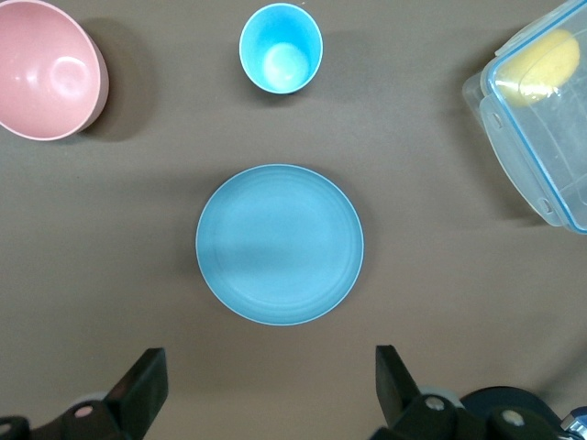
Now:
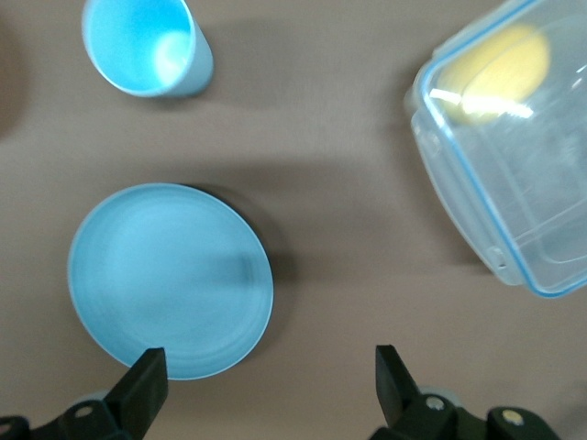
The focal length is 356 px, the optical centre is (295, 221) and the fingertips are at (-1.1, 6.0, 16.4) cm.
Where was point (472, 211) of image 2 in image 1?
[527, 170]
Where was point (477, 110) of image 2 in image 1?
[531, 94]
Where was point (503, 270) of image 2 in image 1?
[549, 215]
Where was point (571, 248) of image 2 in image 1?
out of view
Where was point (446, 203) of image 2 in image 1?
[504, 167]
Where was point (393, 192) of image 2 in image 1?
[454, 163]
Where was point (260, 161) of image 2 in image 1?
[348, 143]
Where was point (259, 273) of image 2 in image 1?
[350, 234]
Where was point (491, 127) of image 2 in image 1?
[541, 106]
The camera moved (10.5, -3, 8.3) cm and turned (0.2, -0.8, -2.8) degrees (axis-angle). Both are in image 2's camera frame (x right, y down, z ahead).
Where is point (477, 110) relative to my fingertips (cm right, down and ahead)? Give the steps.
In image 1: (531, 94)
Lens distortion: small
Corrected for the turn = (531, 94) rotated by (-0.2, 0.8, 2.8) degrees = (544, 106)
Shift in x = 544 - 477 = 67 px
Pixels from centre = 544 - 295 = 249 px
Depth = (focal length * move right - pixels from centre * move ahead) / shift = (356 * 10.5 - 249 * 8.3) / 67 = (3738 - 2066.7) / 67 = 1671.3 / 67 = 24.9 cm
Right of the camera ≈ 12.8 cm
Down from the camera ≈ -7.9 cm
From the fingertips = (right, down, depth) - fingertips = (12.8, -7.9, 24.9) - (-1.1, 6.0, 16.4) = (13.9, -13.9, 8.5) cm
Between the fingers? no
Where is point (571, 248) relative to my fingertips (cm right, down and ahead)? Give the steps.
In image 1: out of view, so can't triangulate
Depth by eye ≈ 26.0 cm
Right of the camera ≈ 20.4 cm
Down from the camera ≈ 2.0 cm
From the fingertips = (right, down, depth) - fingertips = (20.4, 2.0, 26.0) - (-1.1, 6.0, 16.4) = (21.5, -4.0, 9.6) cm
Between the fingers? no
